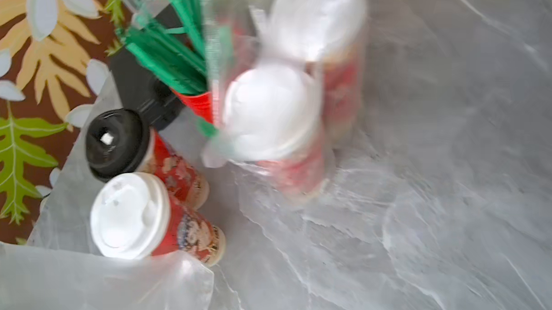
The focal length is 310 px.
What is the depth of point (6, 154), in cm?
63.5
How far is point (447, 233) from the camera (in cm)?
33.4
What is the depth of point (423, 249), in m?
0.339
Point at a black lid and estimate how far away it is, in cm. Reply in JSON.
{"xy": [120, 128], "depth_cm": 34.7}
